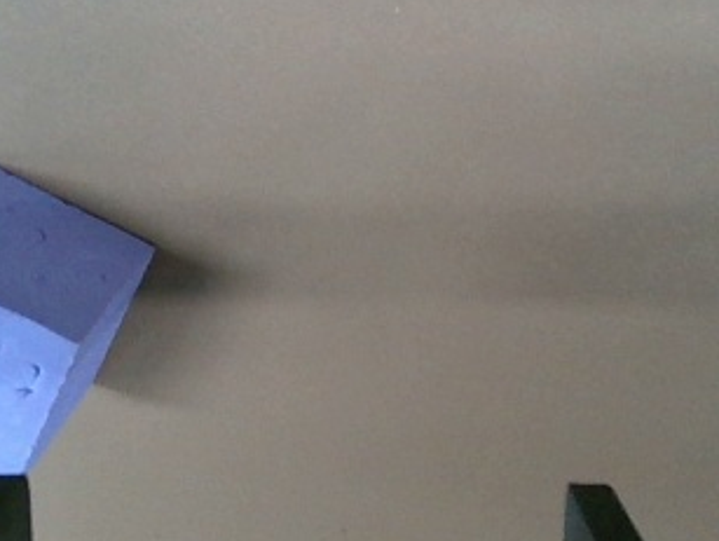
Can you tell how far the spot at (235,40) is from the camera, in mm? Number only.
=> 252
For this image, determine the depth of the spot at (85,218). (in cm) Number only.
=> 27.7
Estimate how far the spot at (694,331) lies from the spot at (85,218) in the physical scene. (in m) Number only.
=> 0.188
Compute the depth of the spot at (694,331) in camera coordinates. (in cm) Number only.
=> 27.8
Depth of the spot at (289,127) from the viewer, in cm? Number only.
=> 26.2
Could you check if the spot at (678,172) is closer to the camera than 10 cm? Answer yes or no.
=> no
